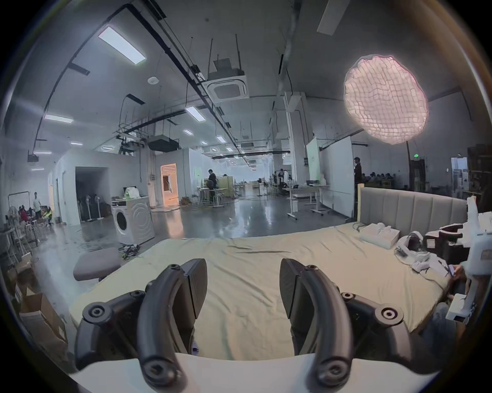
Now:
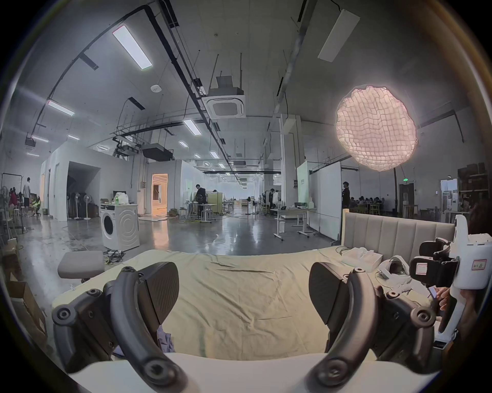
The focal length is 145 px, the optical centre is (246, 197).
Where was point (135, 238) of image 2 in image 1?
[150, 230]
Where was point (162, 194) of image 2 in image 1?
[172, 184]
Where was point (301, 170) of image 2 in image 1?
[311, 147]
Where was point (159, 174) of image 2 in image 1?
[167, 164]
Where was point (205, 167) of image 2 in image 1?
[213, 153]
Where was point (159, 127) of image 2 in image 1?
[162, 118]
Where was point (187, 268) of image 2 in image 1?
[204, 253]
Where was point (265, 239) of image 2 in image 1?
[278, 219]
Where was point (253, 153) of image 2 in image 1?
[260, 134]
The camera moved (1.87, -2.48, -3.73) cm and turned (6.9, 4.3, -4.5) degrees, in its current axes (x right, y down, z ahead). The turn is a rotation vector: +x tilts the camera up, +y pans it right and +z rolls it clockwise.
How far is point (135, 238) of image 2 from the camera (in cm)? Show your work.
Same point in image 1: (150, 230)
Lens distortion: too large to triangulate
Estimated depth ~ 221.1 cm
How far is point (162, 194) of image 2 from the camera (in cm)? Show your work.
Same point in image 1: (172, 184)
Lens distortion: too large to triangulate
Estimated depth ~ 694.7 cm
